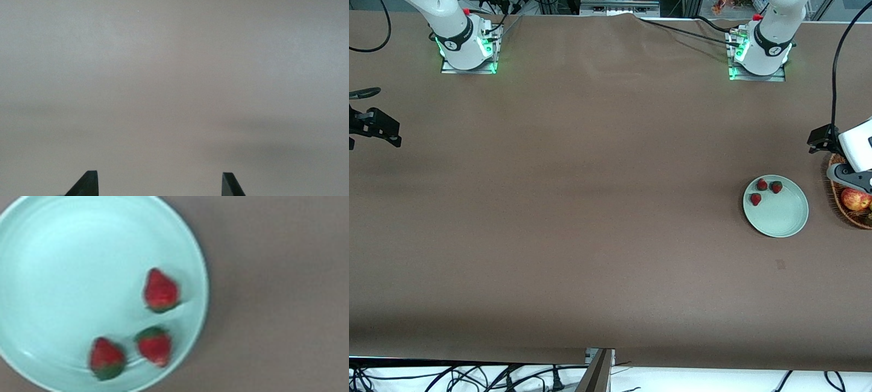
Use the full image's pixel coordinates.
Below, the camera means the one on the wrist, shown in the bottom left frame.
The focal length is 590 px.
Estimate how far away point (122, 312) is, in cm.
53.0
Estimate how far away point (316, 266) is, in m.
0.526
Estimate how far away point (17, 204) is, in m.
0.474
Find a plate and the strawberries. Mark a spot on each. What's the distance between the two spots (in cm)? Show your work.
Plate: pixel (52, 268), depth ≈ 51.4 cm
Strawberries: pixel (108, 359), depth ≈ 52.1 cm
Difference across the image ≈ 9.3 cm
Depth difference = 52.1 - 51.4 = 0.7 cm
Distance = sqrt(difference across the image^2 + depth difference^2) = sqrt(9.3^2 + 0.7^2) = 9.3 cm
